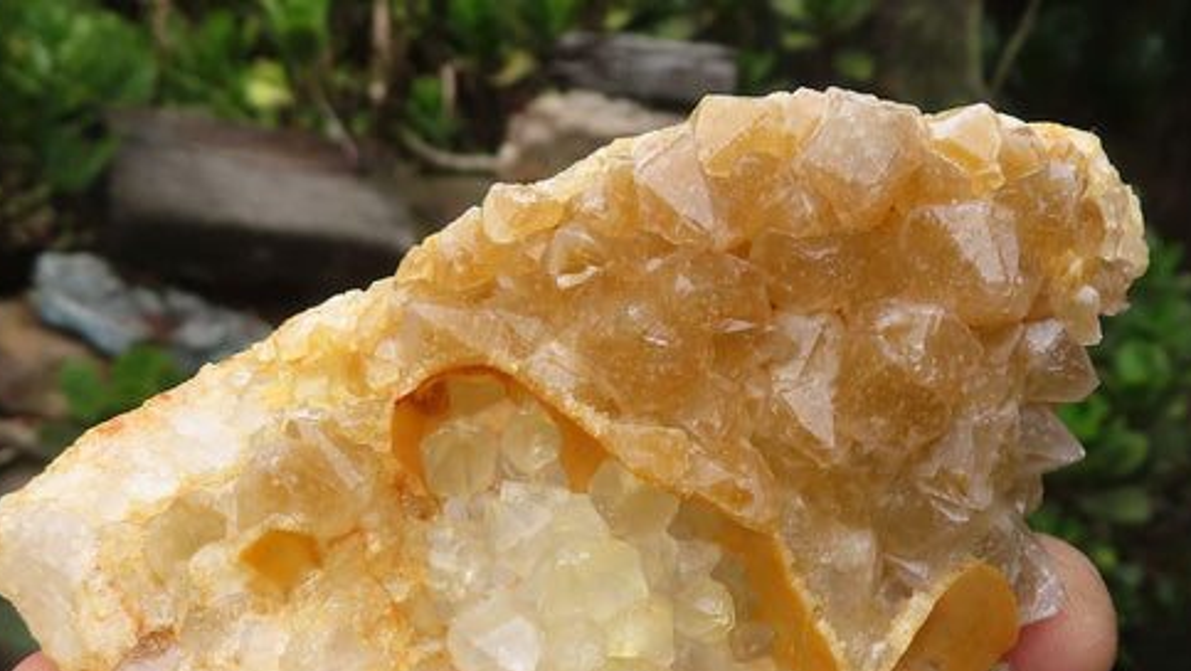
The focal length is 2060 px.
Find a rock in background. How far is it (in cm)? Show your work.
Location: (250, 208)
Endpoints: (112, 178), (413, 240)
Apparent size = √((413 - 112)² + (240 - 178)²) = 307 px
True size ≈ 16.9 cm
Distance = focal length · true size / apparent size = 2060 · 16.9 / 307 = 113.4 cm
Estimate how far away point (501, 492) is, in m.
0.513
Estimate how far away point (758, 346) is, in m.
0.508
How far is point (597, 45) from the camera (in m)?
1.386
